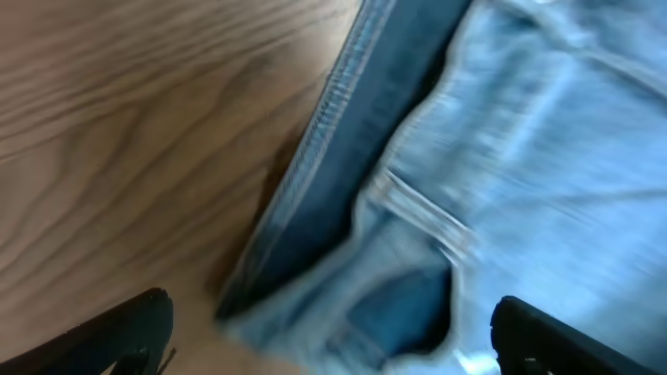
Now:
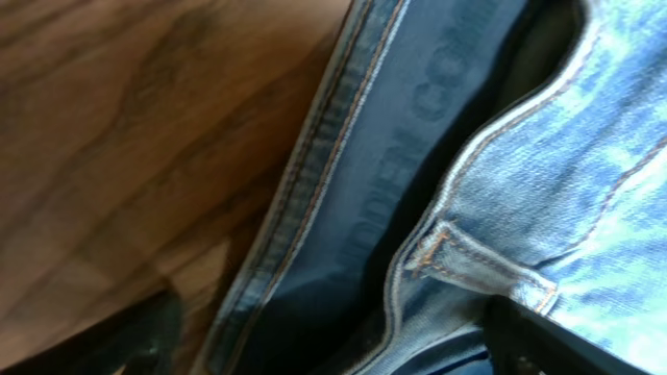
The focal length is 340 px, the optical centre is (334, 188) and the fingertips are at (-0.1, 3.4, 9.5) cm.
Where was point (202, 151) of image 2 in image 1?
[257, 127]
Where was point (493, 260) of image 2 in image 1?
[422, 202]
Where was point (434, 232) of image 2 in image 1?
[386, 178]
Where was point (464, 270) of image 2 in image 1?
[405, 205]
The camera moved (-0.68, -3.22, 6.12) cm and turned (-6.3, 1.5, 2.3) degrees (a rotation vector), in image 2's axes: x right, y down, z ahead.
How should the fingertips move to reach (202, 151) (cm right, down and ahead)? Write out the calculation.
In image 1: (257, 127)
Lens distortion: small
Without the rotation = (257, 127) rotated by (6.3, -1.5, -2.3) degrees = (242, 90)
Parallax in y = 90 - 151 = -61 px
Pixels from centre = 90 - 188 = -98 px
Depth = (focal length * move down - pixels from centre * move ahead) / parallax = (340 * (-3.22) - (-98) * 6.12) / (-61) = (-1094.8 - (-599.76)) / (-61) = -495.04 / (-61) = 8.1 cm
Right of the camera = (x - centre x) * depth / focal length = (202 - 334) * 8.1 / 340 = -3.1 cm
Down from the camera = (y - centre y) * depth / focal length = (151 - 188) * 8.1 / 340 = -0.9 cm
Offset = (right, down, depth) - fingertips = (-3.1, -0.9, 8.1) - (-0.1, 3.4, 9.5) = (-3.0, -4.3, -1.4) cm
Between the fingers? no
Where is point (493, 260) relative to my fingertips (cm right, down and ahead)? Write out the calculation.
In image 1: (422, 202)
Lens distortion: small
Without the rotation = (422, 202) rotated by (6.3, -1.5, -2.3) degrees = (412, 161)
Parallax in y = 161 - 260 = -99 px
Pixels from centre = 161 - 188 = -27 px
Depth = (focal length * move down - pixels from centre * move ahead) / parallax = (340 * (-3.22) - (-27) * 6.12) / (-99) = (-1094.8 - (-165.24)) / (-99) = -929.56 / (-99) = 9.4 cm
Right of the camera = (x - centre x) * depth / focal length = (493 - 334) * 9.4 / 340 = 4.4 cm
Down from the camera = (y - centre y) * depth / focal length = (260 - 188) * 9.4 / 340 = 2.0 cm
Offset = (right, down, depth) - fingertips = (4.4, 2.0, 9.4) - (-0.1, 3.4, 9.5) = (4.5, -1.4, -0.1) cm
Between the fingers? maybe
